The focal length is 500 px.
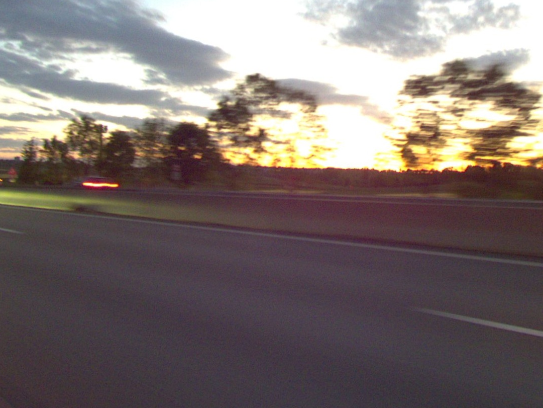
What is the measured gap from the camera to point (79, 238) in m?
12.0

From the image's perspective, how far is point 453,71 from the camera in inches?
1243

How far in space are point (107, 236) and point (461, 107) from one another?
89.8 feet

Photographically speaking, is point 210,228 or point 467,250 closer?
point 467,250

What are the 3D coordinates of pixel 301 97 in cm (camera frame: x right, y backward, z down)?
(246, -4099, -860)

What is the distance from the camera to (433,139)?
3241 centimetres

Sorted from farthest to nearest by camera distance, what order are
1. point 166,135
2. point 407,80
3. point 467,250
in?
point 166,135, point 407,80, point 467,250

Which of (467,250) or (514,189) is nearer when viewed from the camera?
(467,250)

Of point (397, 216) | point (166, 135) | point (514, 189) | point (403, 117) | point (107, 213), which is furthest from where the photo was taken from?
point (166, 135)

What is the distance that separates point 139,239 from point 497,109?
26.3m

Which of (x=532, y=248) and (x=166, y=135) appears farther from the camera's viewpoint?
(x=166, y=135)

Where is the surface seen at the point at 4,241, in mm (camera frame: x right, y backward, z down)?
(-5911, -11588, 790)

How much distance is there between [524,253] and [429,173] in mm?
26707

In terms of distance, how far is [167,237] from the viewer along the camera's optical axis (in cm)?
1178

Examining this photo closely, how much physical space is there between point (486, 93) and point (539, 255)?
25.1 meters

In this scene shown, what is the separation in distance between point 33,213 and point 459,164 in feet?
87.6

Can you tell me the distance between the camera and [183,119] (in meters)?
52.8

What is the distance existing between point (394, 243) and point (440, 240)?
99 cm

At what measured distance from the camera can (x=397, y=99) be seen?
37.1m

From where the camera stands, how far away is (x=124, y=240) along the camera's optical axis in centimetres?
1148

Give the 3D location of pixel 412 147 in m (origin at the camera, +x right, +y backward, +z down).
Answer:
(9.74, -33.88, -3.79)

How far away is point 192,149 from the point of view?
172 feet

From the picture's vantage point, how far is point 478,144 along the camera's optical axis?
3034cm
